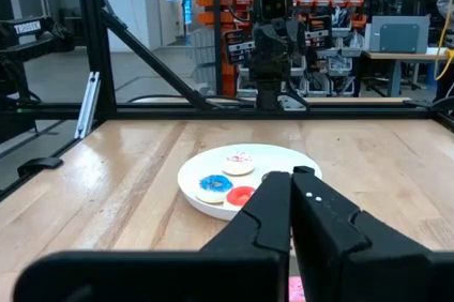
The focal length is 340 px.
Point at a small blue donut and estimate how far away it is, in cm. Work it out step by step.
Position in the image: (216, 183)
Edges: (199, 183), (231, 183)
Size in pixels = 231 - 199 = 32 px
Physical size: about 4.2 cm
Distance from the camera = focal length * physical size / size in pixels = 340 * 4.2 / 32 = 44.6 cm
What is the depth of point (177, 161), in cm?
54.8
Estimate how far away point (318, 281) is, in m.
0.071
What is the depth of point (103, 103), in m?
0.724
